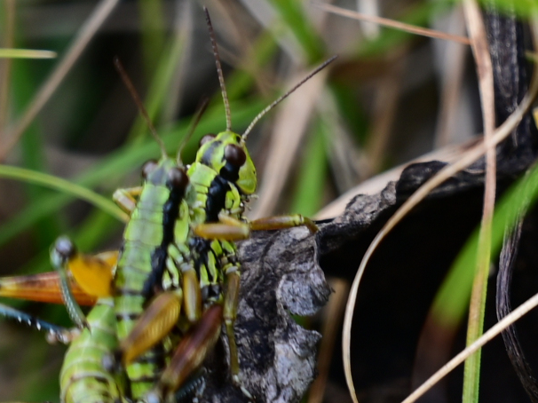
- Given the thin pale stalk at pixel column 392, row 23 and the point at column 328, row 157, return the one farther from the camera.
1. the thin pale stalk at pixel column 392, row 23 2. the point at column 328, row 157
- 2
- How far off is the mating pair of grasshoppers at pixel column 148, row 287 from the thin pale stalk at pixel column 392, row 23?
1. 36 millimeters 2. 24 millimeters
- 1
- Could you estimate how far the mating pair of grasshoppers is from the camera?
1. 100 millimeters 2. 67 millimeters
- 1
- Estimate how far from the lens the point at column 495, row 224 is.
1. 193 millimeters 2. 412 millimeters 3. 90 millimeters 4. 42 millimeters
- 3
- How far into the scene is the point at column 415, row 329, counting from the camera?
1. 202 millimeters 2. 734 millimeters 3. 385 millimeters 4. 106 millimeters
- 4
